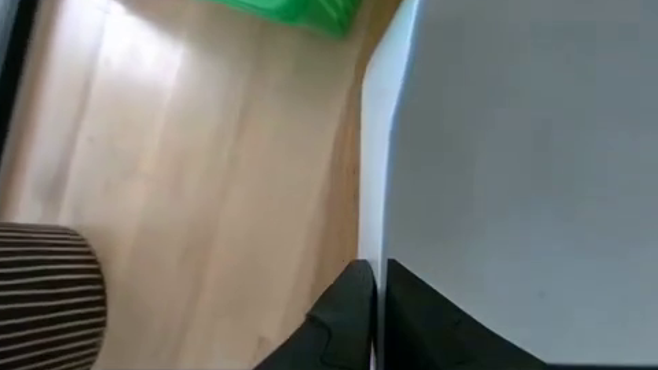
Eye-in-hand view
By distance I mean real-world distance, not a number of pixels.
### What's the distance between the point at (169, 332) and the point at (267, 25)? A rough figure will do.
It comes to 21 cm.

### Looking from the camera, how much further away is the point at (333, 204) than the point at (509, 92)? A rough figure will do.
5 cm more distance.

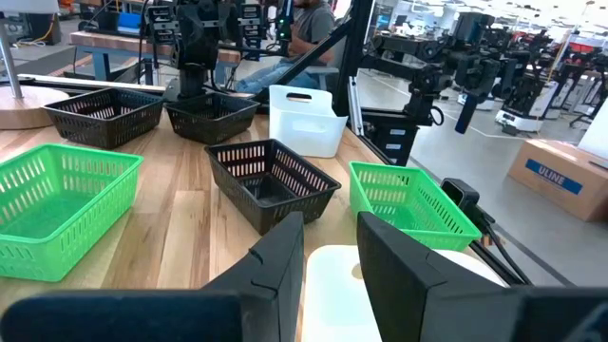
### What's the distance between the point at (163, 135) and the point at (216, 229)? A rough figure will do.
It comes to 29 cm.

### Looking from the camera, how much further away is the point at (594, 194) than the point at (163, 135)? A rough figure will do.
160 cm more distance.

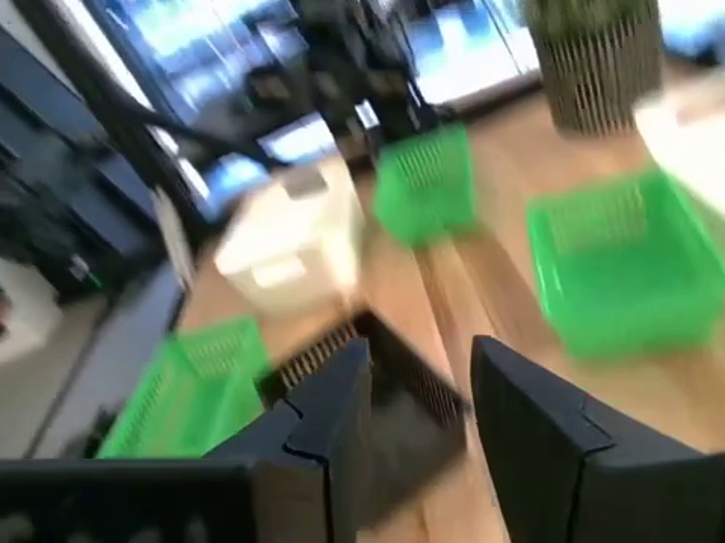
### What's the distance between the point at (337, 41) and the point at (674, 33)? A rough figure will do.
It comes to 45 cm.

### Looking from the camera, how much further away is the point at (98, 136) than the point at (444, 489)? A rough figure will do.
48 cm more distance.

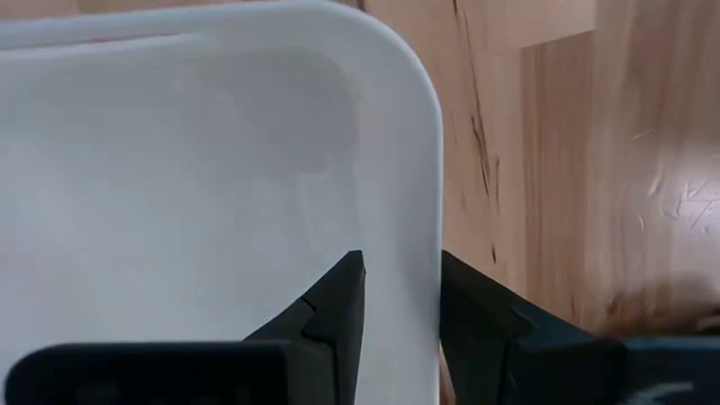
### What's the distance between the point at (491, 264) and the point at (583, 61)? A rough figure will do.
It comes to 10 cm.

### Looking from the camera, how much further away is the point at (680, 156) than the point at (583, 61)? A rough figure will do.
3 cm more distance.

